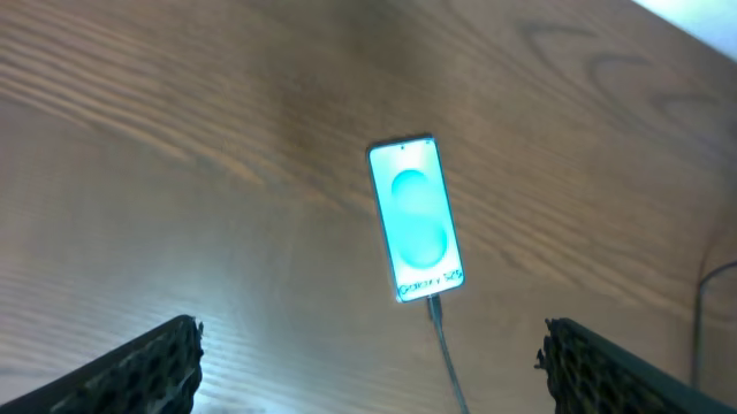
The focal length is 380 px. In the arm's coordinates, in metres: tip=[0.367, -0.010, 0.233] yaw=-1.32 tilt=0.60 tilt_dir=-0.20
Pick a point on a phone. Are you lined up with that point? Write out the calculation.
Phone: at (415, 219)
Where the gripper would land if lowered vertically: (289, 266)
Gap right in the picture ≈ 0.112 m
Gap up in the picture ≈ 0.043 m
Picture right, in the arm's axes = (cos(yaw), sin(yaw)) = (cos(-1.32), sin(-1.32)) = (0.248, -0.969)
Picture up, in the arm's axes = (-sin(yaw), cos(yaw)) = (0.969, 0.248)
Move = gap right * picture right + gap up * picture up = 0.112 * (0.248, -0.969) + 0.043 * (0.969, 0.248) = (0.069, -0.098) m
Target = tip + move = (0.367, -0.010) + (0.069, -0.098) = (0.436, -0.108) m
Length of the move = sqrt(0.069^2 + (-0.098)^2) = 0.120 m
Lined up (within 0.02 m)? 0.120 >= 0.02, so no
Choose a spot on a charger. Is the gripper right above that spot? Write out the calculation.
Charger: at (448, 359)
Where the gripper would land if lowered vertically: (289, 266)
Gap right in the picture ≈ 0.153 m
Gap up in the picture ≈ -0.092 m
Picture right, in the arm's axes = (cos(yaw), sin(yaw)) = (cos(-1.32), sin(-1.32)) = (0.248, -0.969)
Picture up, in the arm's axes = (-sin(yaw), cos(yaw)) = (0.969, 0.248)
Move = gap right * picture right + gap up * picture up = 0.153 * (0.248, -0.969) + (-0.092) * (0.969, 0.248) = (-0.051, -0.171) m
Target = tip + move = (0.367, -0.010) + (-0.051, -0.171) = (0.316, -0.181) m
Length of the move = sqrt((-0.051)^2 + (-0.171)^2) = 0.178 m
Lined up (within 0.02 m)? 0.178 >= 0.02, so no
